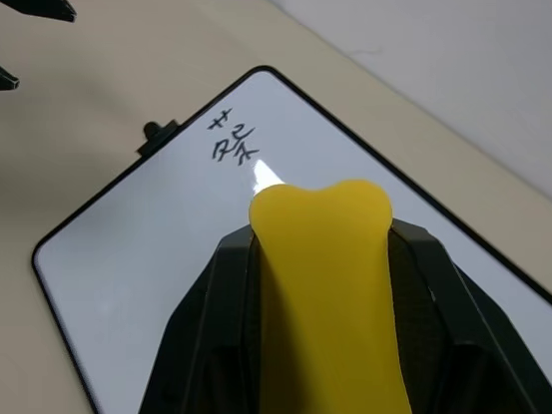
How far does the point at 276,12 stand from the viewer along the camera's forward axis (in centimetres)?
82.8

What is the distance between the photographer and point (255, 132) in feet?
0.851

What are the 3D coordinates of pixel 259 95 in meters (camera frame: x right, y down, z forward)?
(-0.012, -0.077, 0.271)

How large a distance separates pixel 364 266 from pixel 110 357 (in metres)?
0.187

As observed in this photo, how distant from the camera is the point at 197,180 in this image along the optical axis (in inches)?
10.07

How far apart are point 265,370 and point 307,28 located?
33.29 inches

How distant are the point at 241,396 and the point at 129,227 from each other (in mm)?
210

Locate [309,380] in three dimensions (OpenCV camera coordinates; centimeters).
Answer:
(0.7, 3.6, 8.2)

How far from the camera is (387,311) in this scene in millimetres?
85

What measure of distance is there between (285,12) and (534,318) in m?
0.833

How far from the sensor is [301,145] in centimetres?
24.6

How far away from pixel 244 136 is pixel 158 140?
6.3 centimetres

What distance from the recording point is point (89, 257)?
251 millimetres

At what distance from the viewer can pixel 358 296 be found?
0.282ft

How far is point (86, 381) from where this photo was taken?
0.218 meters

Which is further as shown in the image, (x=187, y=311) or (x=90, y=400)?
(x=90, y=400)

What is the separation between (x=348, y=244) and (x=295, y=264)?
0.042 feet

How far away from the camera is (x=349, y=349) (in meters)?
0.083

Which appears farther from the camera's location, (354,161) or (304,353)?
(354,161)

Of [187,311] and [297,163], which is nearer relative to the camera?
[187,311]

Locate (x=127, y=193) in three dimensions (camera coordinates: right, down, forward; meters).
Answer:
(-0.100, -0.009, 0.266)
